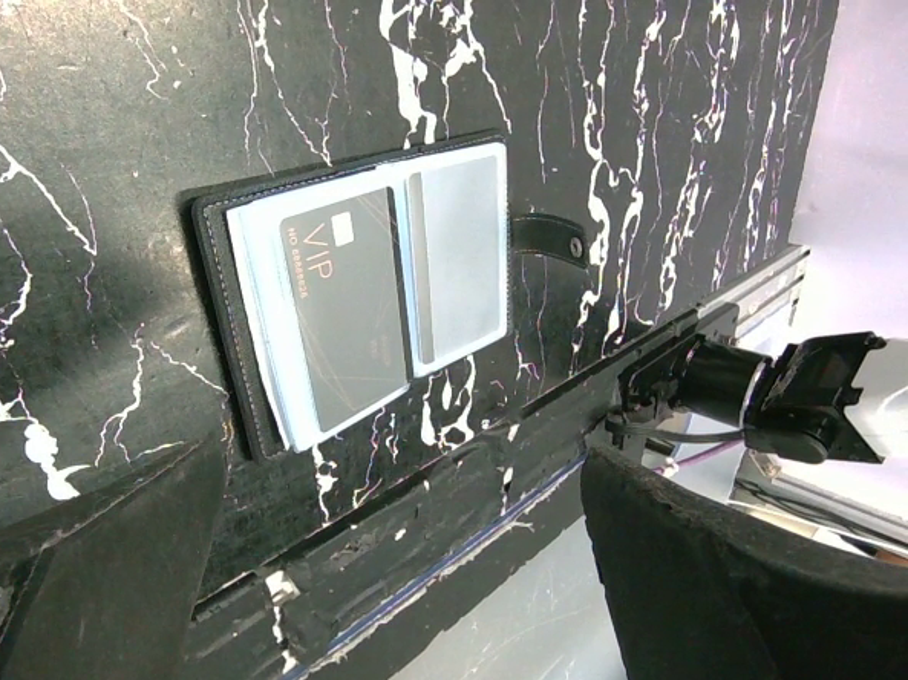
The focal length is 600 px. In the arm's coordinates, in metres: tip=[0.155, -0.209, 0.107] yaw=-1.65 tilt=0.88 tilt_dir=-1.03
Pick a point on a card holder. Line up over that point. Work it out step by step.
Card holder: at (235, 291)
Going straight down, the gripper lands at: (224, 353)
Offset right in the image ≈ 0.005 m
Offset up in the image ≈ 0.020 m
Image right, in the arm's axes = (cos(yaw), sin(yaw)) = (cos(-1.65), sin(-1.65)) = (-0.079, -0.997)
Image up, in the arm's axes = (-sin(yaw), cos(yaw)) = (0.997, -0.079)
Move = offset right · image right + offset up · image up = 0.005 · (-0.079, -0.997) + 0.020 · (0.997, -0.079) = (0.020, -0.007) m
Target = tip + move = (0.155, -0.209) + (0.020, -0.007) = (0.175, -0.216) m
Length of the move = √(0.020² + (-0.007)²) = 0.021 m
Lined up already (within 0.02 m)? 0.021 ≥ 0.02, so no
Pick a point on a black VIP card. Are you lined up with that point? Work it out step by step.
Black VIP card: at (342, 313)
Going straight down, the gripper lands at: (224, 353)
Offset right in the image ≈ 0.046 m
Offset up in the image ≈ 0.006 m
Image right, in the arm's axes = (cos(yaw), sin(yaw)) = (cos(-1.65), sin(-1.65)) = (-0.079, -0.997)
Image up, in the arm's axes = (-sin(yaw), cos(yaw)) = (0.997, -0.079)
Move = offset right · image right + offset up · image up = 0.046 · (-0.079, -0.997) + 0.006 · (0.997, -0.079) = (0.002, -0.046) m
Target = tip + move = (0.155, -0.209) + (0.002, -0.046) = (0.157, -0.255) m
Length of the move = √(0.002² + (-0.046)²) = 0.046 m
Lined up (within 0.02 m)? 0.046 ≥ 0.02, so no
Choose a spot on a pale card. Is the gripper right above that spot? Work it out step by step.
Pale card: at (457, 245)
Going straight down, the gripper lands at: (224, 353)
Offset right in the image ≈ 0.112 m
Offset up in the image ≈ 0.021 m
Image right, in the arm's axes = (cos(yaw), sin(yaw)) = (cos(-1.65), sin(-1.65)) = (-0.079, -0.997)
Image up, in the arm's axes = (-sin(yaw), cos(yaw)) = (0.997, -0.079)
Move = offset right · image right + offset up · image up = 0.112 · (-0.079, -0.997) + 0.021 · (0.997, -0.079) = (0.012, -0.113) m
Target = tip + move = (0.155, -0.209) + (0.012, -0.113) = (0.167, -0.322) m
Length of the move = √(0.012² + (-0.113)²) = 0.114 m
Lined up (within 0.02 m)? 0.114 ≥ 0.02, so no
